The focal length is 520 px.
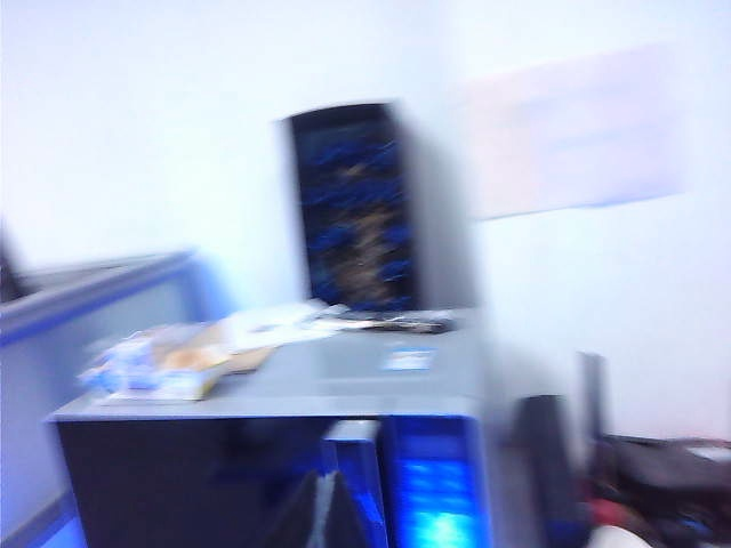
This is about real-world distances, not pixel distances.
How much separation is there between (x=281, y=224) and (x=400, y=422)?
0.706m

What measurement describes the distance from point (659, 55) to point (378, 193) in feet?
1.552

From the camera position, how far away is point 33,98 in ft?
3.743

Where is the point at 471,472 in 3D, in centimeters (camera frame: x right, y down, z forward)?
(8.4, 17.0, 44.4)

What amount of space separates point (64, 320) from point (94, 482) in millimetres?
295

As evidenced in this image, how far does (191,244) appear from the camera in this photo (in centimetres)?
109.6

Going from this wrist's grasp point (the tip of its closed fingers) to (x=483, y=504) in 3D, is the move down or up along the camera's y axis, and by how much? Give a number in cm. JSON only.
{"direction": "down", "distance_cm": 16.1}

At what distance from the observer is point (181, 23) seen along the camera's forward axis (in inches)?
40.94

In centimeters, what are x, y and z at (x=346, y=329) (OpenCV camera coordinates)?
(-3.5, 7.8, 71.0)

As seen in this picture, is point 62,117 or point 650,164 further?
point 62,117

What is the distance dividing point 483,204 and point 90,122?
0.871m

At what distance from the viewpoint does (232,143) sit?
3.512 ft

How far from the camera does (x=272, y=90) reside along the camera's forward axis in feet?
3.382

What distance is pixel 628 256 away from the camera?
2.542 feet

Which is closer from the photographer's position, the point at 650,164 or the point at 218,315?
the point at 650,164

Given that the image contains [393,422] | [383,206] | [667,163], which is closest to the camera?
[393,422]

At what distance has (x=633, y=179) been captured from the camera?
29.62 inches

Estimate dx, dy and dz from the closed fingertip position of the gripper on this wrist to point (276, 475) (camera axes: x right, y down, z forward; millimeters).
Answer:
(-84, 162, 416)

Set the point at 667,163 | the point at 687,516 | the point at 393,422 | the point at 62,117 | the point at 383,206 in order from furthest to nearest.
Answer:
the point at 62,117
the point at 383,206
the point at 667,163
the point at 687,516
the point at 393,422

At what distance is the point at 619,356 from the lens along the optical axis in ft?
2.660

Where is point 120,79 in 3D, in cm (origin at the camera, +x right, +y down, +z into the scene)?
(-52.6, -40.4, 109.2)

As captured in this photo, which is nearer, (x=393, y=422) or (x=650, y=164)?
(x=393, y=422)

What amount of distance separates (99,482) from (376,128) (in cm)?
68.5

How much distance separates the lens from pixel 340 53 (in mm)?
987

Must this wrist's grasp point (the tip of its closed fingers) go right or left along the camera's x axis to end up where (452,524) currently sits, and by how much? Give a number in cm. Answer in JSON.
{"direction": "right", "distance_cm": 8.0}

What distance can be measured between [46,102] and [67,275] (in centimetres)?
38.1

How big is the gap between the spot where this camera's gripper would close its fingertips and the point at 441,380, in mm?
425
